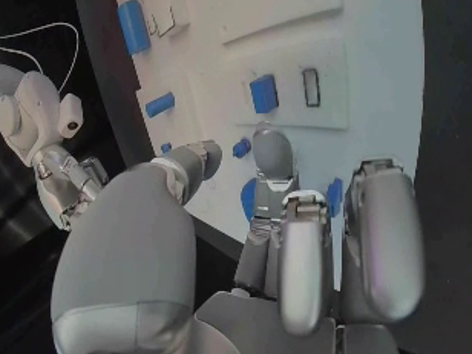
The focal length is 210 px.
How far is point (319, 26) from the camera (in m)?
0.12
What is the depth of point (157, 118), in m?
0.32
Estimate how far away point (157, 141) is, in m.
0.35
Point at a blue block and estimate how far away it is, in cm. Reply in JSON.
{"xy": [131, 14], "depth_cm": 23.8}
